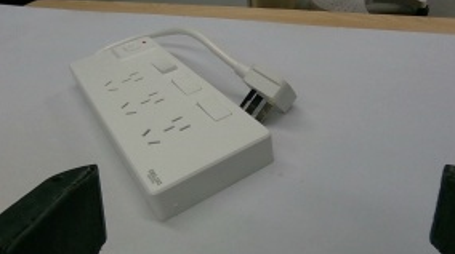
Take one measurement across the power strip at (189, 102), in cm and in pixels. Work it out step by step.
Real span ≈ 11.9 cm
Edge pixels: (117, 145), (250, 67)
Span in pixels = √((250 − 117)² + (145 − 67)²) = 154 px
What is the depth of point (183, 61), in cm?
36.8
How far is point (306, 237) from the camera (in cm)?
19.2
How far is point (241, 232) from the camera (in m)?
0.199
